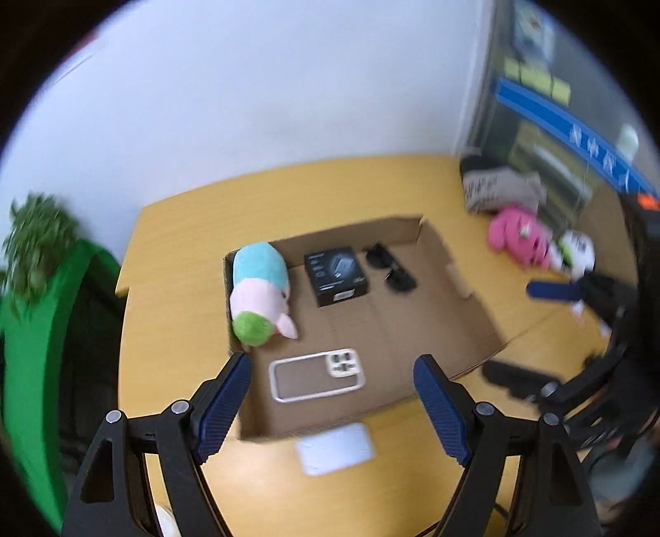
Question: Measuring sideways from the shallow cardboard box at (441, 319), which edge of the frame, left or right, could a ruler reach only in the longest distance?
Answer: left

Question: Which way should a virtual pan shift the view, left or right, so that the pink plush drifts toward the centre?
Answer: right

